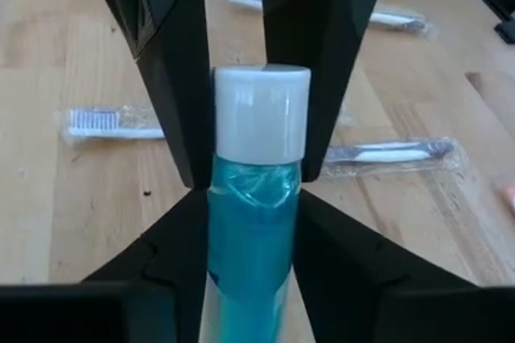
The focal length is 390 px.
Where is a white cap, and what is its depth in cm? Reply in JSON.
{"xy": [262, 92], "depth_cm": 8.0}
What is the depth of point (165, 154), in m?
0.248
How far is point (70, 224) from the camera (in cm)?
21.3
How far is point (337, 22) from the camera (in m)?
0.092
